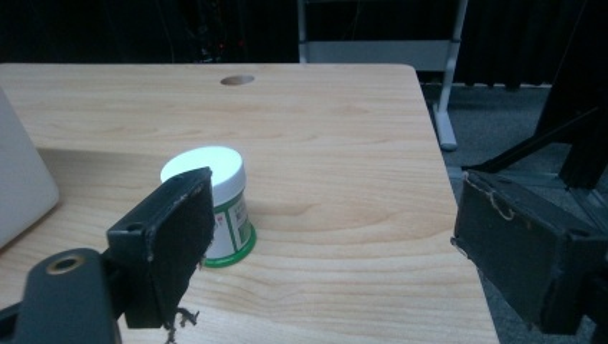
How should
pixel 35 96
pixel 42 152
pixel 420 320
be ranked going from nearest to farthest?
pixel 420 320 → pixel 42 152 → pixel 35 96

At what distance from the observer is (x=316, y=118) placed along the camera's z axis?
12.65 inches

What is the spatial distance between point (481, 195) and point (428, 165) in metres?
0.164

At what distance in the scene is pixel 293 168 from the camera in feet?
0.806

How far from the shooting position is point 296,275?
0.531 feet

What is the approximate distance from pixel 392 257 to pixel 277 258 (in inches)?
2.47

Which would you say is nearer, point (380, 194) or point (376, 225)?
point (376, 225)

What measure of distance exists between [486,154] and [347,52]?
772mm

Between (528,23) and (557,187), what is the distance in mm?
1101

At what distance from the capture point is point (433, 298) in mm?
147

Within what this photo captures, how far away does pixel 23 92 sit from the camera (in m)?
0.444

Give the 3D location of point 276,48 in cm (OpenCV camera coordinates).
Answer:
(-16.1, -75.4, 187.5)

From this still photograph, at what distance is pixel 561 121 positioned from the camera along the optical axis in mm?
1084

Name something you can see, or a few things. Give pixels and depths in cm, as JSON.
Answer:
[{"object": "small jar", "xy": [228, 224], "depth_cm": 15.9}]

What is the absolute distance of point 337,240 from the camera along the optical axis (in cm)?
18.1

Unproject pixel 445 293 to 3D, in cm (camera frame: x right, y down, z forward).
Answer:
(6.9, 5.8, 14.9)

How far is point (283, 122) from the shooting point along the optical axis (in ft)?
1.038

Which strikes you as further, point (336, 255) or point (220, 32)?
point (220, 32)
